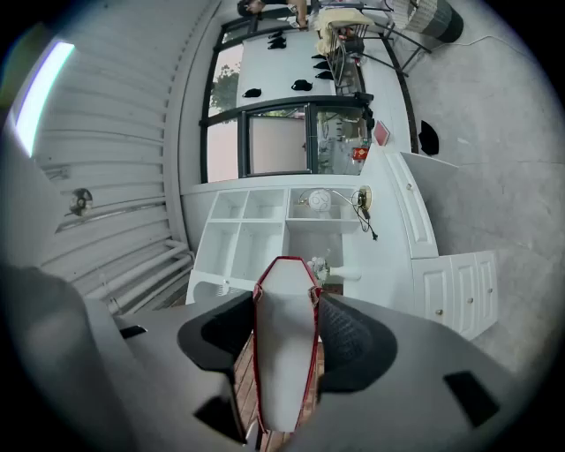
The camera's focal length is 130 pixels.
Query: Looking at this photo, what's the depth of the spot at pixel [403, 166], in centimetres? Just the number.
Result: 49.9
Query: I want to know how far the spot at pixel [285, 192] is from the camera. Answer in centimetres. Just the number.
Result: 100.5
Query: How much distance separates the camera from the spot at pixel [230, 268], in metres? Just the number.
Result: 0.824
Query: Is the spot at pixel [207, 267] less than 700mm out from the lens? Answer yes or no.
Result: no
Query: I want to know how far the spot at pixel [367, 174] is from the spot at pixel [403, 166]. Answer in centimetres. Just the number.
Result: 23.2
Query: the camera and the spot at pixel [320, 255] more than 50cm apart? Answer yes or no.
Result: yes
